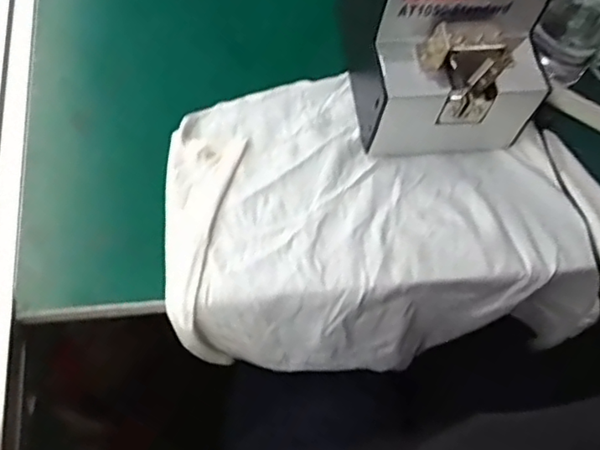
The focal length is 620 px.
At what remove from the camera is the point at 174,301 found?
44.9 centimetres

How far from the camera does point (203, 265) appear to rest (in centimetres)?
46.2

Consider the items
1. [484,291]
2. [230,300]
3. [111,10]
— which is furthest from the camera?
[111,10]

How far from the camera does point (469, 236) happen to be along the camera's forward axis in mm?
494

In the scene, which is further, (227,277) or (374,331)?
(374,331)

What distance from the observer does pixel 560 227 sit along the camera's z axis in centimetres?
50.7

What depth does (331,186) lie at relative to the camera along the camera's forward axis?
50.8 cm

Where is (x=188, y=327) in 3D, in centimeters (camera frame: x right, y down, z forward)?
(-8.4, 7.6, 45.6)

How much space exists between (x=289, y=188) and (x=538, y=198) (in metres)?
0.20

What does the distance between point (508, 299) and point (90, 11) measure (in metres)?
0.81

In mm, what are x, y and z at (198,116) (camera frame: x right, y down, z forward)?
(-88, -93, 520)

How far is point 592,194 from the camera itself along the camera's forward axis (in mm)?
515

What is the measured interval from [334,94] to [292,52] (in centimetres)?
52.3

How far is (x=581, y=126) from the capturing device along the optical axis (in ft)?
1.83

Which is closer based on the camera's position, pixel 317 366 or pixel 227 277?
pixel 227 277

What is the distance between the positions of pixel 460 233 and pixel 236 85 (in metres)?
0.70

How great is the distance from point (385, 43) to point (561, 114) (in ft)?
0.62

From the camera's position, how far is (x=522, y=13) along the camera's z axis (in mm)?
475

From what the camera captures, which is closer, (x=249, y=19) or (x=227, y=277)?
(x=227, y=277)

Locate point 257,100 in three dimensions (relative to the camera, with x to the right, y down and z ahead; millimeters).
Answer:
(-38, -109, 535)

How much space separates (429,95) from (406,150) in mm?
72

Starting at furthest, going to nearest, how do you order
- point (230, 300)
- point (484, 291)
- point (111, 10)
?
point (111, 10) > point (484, 291) > point (230, 300)

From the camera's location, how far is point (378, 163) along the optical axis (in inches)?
20.59
